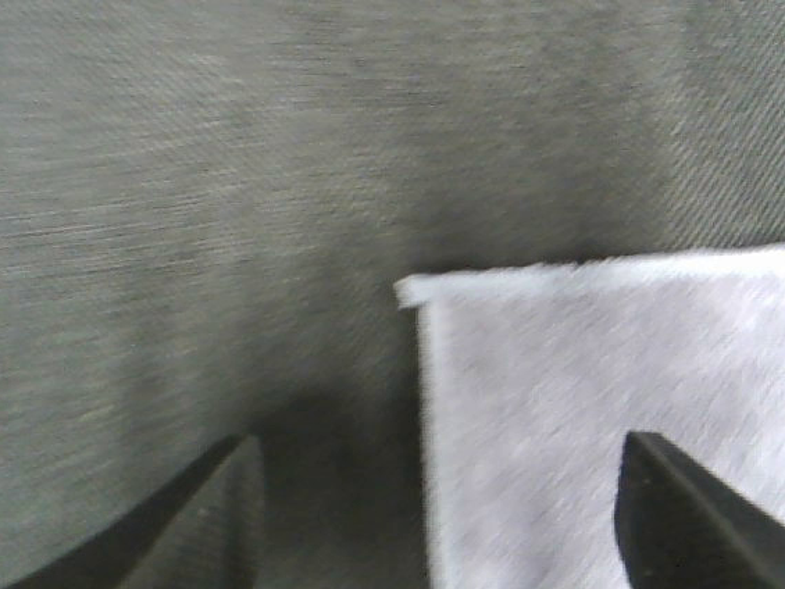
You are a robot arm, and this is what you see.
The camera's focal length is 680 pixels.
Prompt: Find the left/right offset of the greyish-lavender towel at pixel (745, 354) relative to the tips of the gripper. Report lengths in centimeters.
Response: right: 7.5 cm

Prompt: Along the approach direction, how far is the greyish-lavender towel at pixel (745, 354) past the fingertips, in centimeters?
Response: 4.8 cm

